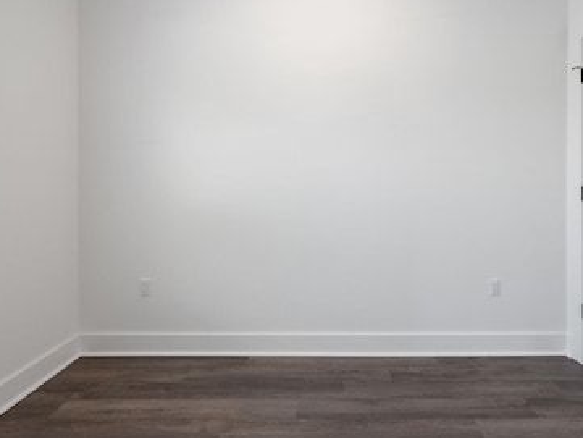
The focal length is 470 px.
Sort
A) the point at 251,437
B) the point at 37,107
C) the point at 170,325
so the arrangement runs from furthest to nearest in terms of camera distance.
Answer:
1. the point at 170,325
2. the point at 37,107
3. the point at 251,437

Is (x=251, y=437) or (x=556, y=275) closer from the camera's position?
(x=251, y=437)

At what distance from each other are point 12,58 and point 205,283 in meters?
1.85

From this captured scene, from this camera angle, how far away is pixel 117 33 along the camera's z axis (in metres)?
3.40

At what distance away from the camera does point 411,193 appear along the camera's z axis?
3.36m

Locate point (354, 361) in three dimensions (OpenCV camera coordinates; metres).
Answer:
(0.45, 0.98, 3.39)

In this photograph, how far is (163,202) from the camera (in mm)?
3497

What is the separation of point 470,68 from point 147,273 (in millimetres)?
2754

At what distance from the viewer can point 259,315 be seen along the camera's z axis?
139 inches

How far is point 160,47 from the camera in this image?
3392mm

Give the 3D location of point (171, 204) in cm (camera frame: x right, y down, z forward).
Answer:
(-85, -12, 349)

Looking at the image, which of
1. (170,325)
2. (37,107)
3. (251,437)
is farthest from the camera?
(170,325)

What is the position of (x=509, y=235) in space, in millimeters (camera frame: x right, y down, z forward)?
(1576, 112, 3322)

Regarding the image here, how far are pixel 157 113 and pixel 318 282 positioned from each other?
1.68 m

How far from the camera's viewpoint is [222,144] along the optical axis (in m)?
3.43

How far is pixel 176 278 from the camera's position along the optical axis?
3541 mm

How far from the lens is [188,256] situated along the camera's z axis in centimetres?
352

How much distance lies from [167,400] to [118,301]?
3.19 feet

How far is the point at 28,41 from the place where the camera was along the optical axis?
114 inches

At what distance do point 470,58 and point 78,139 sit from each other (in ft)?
9.45

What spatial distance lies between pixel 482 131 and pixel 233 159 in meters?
1.81

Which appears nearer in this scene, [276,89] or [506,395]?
[506,395]
